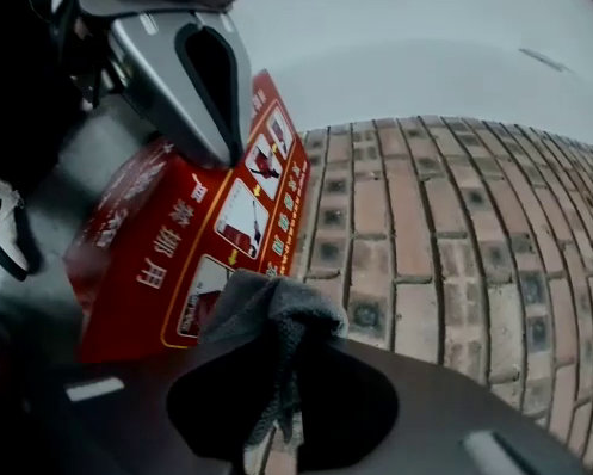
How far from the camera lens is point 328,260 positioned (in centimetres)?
25.8

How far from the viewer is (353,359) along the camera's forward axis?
63 millimetres

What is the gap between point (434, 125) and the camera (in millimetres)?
329

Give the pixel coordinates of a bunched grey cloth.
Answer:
[267,308]

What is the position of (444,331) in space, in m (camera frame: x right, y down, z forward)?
(0.170, 0.106, 0.160)

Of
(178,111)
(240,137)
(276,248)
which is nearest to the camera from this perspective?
(178,111)

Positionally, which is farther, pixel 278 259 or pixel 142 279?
pixel 278 259

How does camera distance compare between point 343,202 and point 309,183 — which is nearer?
point 343,202

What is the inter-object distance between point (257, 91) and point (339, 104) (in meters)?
0.311

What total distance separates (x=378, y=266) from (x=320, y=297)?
15.5 cm

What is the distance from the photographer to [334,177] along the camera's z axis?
343mm

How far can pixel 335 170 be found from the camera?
0.353 metres

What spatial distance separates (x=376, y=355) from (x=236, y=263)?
0.426 feet

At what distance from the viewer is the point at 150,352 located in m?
0.077

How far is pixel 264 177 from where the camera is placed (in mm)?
206

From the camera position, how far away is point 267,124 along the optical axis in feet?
0.701

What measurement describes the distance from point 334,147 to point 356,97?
0.504ft

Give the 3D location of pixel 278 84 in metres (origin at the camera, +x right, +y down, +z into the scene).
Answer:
(-0.042, -0.390, 0.379)
